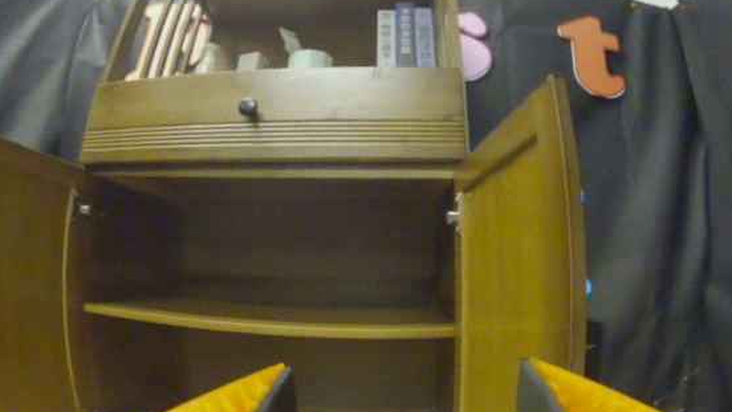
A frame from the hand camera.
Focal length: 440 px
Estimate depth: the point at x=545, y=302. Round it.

Approximately 26 cm

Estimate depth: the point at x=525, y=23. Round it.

Approximately 106 cm

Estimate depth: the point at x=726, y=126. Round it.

Approximately 85 cm

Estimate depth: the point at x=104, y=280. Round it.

Approximately 57 cm

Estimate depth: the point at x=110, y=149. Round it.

Approximately 50 cm

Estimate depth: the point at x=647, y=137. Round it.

Approximately 98 cm

